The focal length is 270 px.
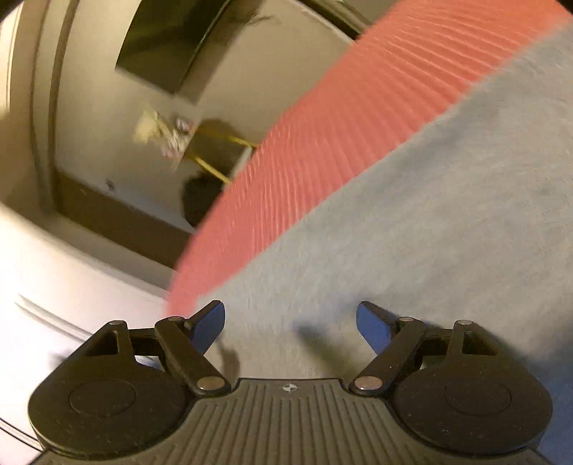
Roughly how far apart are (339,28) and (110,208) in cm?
287.9

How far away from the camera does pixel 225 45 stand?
1466mm

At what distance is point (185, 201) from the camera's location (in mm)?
2120

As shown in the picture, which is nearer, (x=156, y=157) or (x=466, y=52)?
(x=466, y=52)

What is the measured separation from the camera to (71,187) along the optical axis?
7.654 ft

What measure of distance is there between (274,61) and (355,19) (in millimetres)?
764

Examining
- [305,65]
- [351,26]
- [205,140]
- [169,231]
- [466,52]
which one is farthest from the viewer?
[169,231]

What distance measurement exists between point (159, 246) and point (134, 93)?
1.78 meters

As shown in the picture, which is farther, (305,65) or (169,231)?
(169,231)

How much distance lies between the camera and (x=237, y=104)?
184.1cm

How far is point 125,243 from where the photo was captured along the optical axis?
2859mm

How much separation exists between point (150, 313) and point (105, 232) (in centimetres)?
188.1

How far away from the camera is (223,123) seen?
1.97 m

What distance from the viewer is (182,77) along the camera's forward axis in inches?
61.74

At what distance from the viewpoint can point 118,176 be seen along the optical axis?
2336 millimetres

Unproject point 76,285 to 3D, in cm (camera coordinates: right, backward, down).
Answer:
(-150.1, -138.7, 29.1)

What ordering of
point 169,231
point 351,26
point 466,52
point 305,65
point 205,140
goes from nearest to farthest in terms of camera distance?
point 466,52, point 351,26, point 305,65, point 205,140, point 169,231

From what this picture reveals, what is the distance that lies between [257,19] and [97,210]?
106.45 inches

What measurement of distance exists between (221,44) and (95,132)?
152.4 cm

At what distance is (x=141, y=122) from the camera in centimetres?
166.8

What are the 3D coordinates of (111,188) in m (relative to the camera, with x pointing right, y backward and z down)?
(-2.037, -2.464, -0.619)

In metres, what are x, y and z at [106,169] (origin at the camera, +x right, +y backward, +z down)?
(-1.979, -2.255, -0.793)

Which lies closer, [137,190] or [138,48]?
[138,48]
